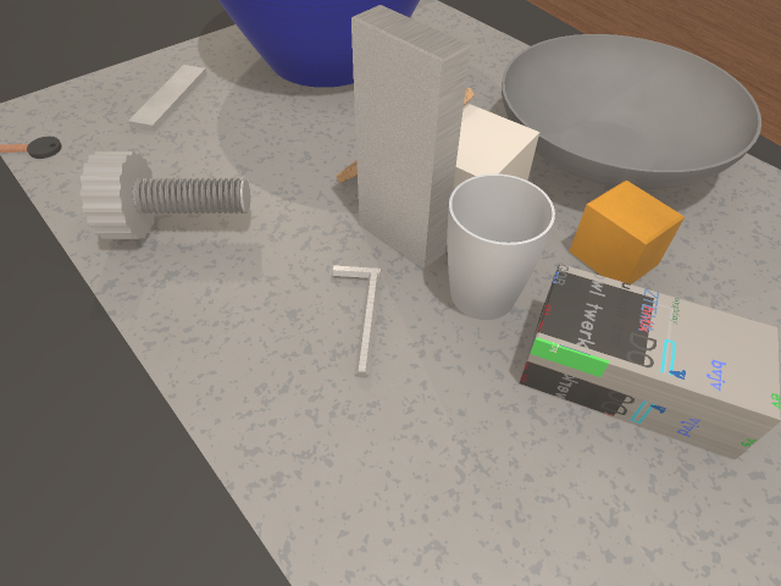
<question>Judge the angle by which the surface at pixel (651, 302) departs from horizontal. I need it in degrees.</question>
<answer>0</answer>
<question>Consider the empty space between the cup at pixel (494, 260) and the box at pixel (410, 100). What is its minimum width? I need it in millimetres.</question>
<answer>10</answer>
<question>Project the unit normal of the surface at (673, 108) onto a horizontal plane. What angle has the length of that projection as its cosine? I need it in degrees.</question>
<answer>56</answer>
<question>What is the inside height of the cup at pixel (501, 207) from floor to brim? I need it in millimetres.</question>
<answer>56</answer>
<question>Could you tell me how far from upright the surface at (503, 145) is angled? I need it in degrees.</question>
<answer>90</answer>
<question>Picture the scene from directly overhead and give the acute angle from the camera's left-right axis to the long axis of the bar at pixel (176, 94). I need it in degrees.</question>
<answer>75</answer>
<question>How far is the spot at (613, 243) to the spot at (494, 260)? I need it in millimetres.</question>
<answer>83</answer>
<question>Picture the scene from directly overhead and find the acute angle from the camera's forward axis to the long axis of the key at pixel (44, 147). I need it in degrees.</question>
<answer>84</answer>
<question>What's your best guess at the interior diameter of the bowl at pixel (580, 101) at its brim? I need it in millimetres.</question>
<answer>152</answer>
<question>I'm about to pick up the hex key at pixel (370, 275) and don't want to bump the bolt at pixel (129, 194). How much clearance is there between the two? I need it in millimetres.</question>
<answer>58</answer>
